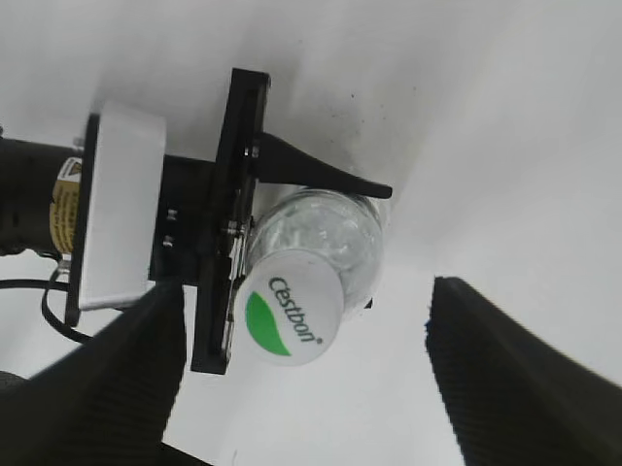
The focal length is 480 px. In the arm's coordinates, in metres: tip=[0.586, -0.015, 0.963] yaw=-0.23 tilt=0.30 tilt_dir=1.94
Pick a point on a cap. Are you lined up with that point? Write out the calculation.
Cap: at (288, 307)
Where the gripper would land: (316, 295)
Gap right in the picture: about -0.008 m
Gap up in the picture: about -0.004 m
Picture right, in the arm's axes = (cos(yaw), sin(yaw)) = (cos(-0.23), sin(-0.23)) = (0.974, -0.228)
Picture up, in the arm's axes = (-sin(yaw), cos(yaw)) = (0.228, 0.974)
Move = gap right * picture right + gap up * picture up = -0.008 * (0.974, -0.228) + (-0.004) * (0.228, 0.974) = (-0.009, -0.002) m
Goal = tip + move = (0.586, -0.015) + (-0.009, -0.002) = (0.577, -0.017) m
Distance to move = sqrt((-0.009)^2 + (-0.002)^2) = 0.009 m
Lined up (within 0.02 m)? 0.009 < 0.02, so yes
